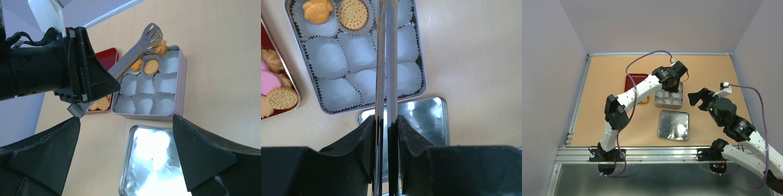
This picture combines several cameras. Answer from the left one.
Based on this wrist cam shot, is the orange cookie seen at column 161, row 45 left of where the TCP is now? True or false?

false

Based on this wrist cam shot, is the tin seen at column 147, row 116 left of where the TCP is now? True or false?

false

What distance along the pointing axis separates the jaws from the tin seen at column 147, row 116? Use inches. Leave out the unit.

5

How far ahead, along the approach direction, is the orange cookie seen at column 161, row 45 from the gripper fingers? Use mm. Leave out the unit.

245

